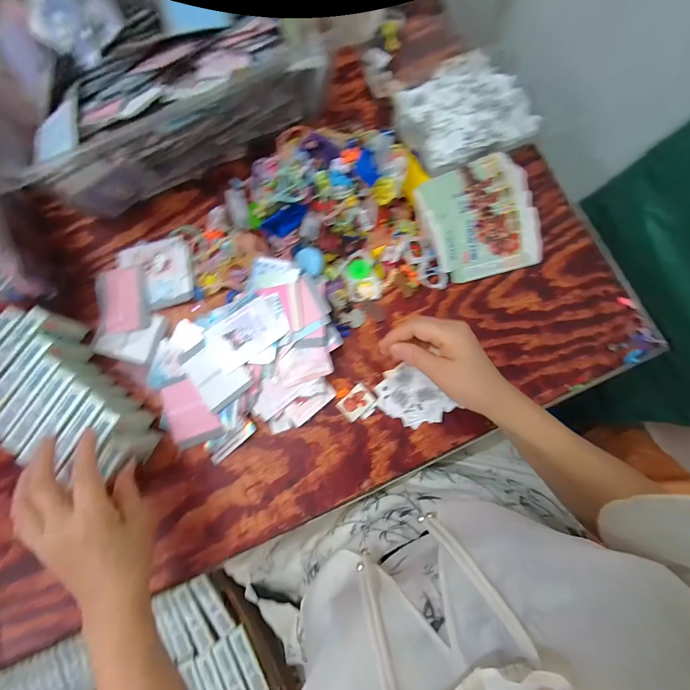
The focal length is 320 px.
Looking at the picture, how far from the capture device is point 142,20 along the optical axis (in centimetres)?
42.3

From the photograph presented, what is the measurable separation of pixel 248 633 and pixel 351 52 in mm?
888

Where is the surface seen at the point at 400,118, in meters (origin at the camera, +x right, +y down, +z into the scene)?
(0.078, -0.320, 0.452)

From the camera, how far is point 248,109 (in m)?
0.422

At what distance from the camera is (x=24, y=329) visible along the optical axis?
1.176 feet

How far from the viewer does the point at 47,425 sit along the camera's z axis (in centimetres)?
33.3

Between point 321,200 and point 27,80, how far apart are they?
0.449m

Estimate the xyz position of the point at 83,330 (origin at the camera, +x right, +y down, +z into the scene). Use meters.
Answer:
(-0.343, -0.019, 0.420)

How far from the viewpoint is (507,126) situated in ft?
1.452

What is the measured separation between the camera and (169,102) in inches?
15.15

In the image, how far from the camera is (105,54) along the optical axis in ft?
1.351

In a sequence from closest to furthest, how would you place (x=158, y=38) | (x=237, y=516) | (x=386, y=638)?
(x=386, y=638) < (x=237, y=516) < (x=158, y=38)

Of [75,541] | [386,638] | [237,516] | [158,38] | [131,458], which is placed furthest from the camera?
[158,38]

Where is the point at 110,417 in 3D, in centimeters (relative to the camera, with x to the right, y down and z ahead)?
(-25.4, 7.8, 34.6)

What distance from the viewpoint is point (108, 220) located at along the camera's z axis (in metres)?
0.459

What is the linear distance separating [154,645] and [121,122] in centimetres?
54.0

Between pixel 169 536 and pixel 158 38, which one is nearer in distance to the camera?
pixel 169 536

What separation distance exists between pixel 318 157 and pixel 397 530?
0.443 metres

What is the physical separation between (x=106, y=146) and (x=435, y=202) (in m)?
0.392

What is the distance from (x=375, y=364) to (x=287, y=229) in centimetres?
20.5

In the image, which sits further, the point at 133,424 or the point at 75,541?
the point at 133,424

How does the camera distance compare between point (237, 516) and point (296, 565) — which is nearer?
point (237, 516)

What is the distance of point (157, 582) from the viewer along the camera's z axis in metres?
0.361
